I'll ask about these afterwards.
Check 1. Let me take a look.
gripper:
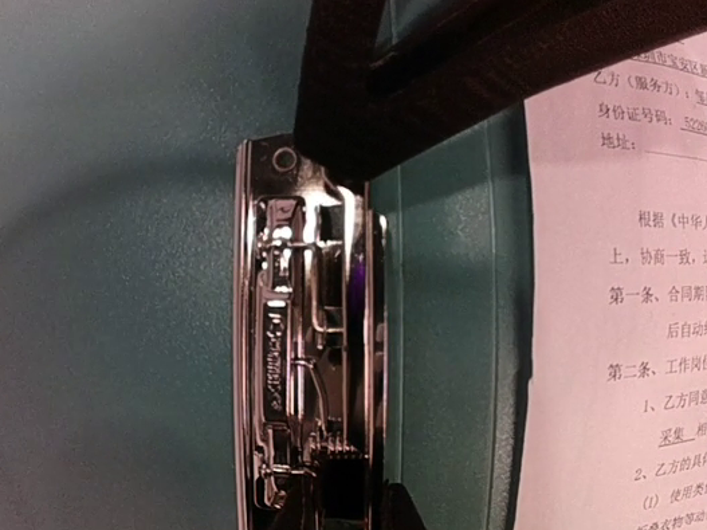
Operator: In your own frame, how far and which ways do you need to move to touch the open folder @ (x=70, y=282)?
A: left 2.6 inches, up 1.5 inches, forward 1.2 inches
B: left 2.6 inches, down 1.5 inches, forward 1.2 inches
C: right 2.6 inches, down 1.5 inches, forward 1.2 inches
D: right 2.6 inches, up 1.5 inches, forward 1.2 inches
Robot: A
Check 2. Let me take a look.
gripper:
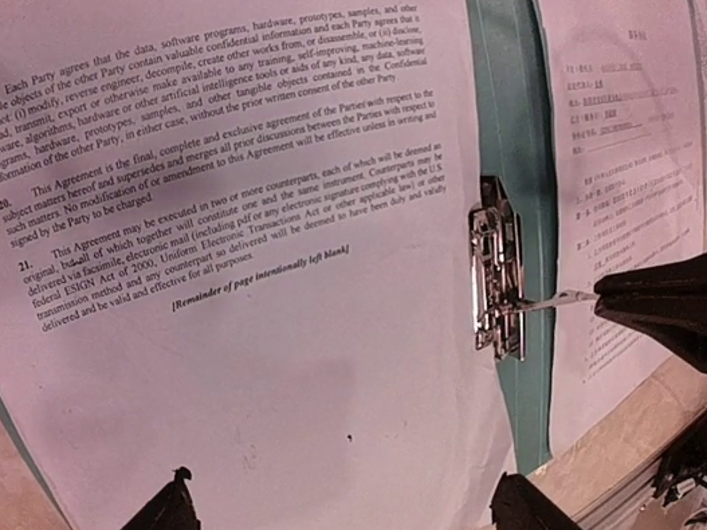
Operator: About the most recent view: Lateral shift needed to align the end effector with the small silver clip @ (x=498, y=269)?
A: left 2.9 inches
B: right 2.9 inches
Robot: B
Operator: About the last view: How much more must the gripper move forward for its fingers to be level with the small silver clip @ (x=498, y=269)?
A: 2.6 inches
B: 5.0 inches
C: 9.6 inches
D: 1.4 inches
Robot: B
